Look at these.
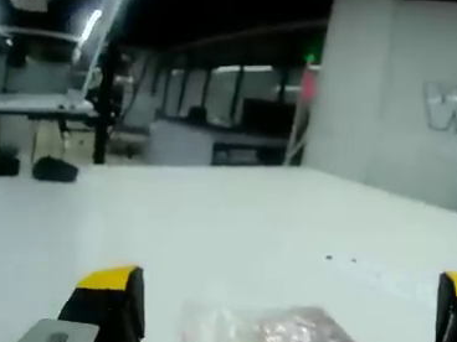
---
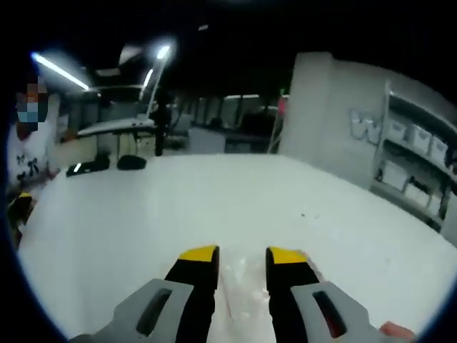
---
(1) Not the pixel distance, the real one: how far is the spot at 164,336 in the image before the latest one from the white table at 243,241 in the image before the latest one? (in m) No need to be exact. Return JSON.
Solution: {"answer_m": 0.2}
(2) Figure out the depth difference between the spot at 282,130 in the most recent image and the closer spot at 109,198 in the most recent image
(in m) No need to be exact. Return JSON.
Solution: {"answer_m": 2.6}
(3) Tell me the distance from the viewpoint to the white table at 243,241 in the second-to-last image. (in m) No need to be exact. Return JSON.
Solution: {"answer_m": 0.3}
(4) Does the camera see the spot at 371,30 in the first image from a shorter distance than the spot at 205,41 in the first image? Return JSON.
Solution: {"answer": true}
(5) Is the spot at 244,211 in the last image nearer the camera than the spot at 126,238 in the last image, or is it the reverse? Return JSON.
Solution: {"answer": "spot at 126,238 in the last image"}
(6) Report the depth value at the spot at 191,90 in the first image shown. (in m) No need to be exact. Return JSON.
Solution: {"answer_m": 4.9}
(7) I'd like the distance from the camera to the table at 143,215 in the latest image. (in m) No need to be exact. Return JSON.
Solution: {"answer_m": 0.2}
